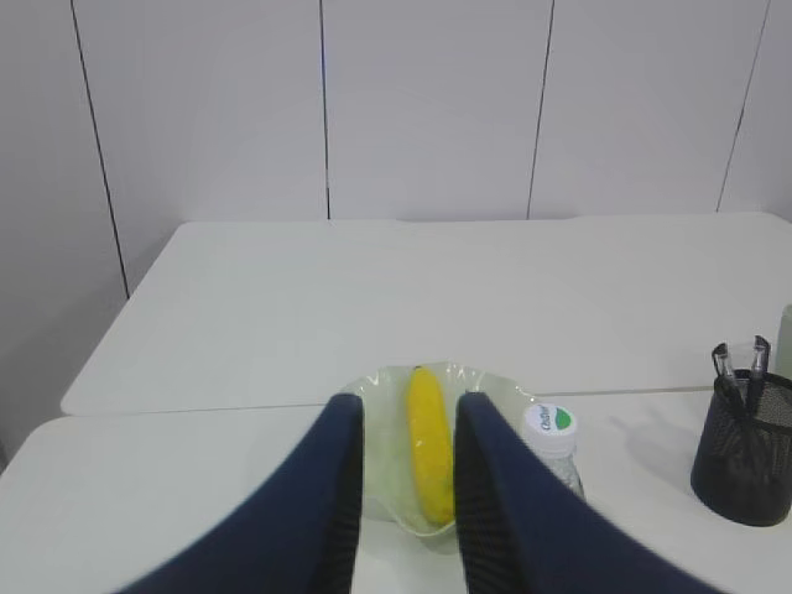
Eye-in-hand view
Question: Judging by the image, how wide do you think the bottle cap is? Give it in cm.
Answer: 3.0

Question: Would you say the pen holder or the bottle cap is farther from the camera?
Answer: pen holder

